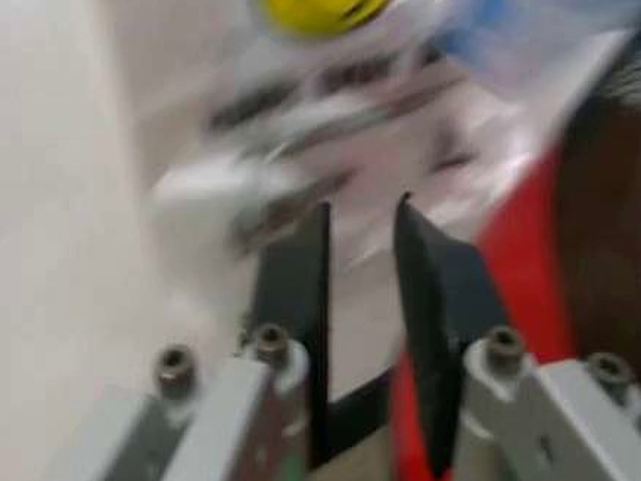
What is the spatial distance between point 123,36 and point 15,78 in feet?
0.248

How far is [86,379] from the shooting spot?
1.247 ft

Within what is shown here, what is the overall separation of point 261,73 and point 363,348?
236mm

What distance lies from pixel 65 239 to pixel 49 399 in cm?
10.0

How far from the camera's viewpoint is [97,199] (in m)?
0.345

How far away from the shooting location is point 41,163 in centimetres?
32.3

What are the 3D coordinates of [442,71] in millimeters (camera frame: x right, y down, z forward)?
(99, -102, 383)

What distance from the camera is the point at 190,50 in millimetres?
319

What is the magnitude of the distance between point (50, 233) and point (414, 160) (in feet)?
0.913

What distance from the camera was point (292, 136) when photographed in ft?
1.188

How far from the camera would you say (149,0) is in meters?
0.295

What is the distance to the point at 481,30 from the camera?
0.385 metres

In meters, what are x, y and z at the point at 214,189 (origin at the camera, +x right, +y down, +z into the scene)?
(-0.076, -0.027, 0.346)

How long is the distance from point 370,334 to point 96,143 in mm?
278

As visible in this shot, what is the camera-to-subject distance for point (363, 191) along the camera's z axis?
39.0 cm

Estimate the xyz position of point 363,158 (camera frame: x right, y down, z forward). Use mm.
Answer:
(35, -49, 382)

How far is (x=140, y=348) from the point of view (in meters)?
0.392

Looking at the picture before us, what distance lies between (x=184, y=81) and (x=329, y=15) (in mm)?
110
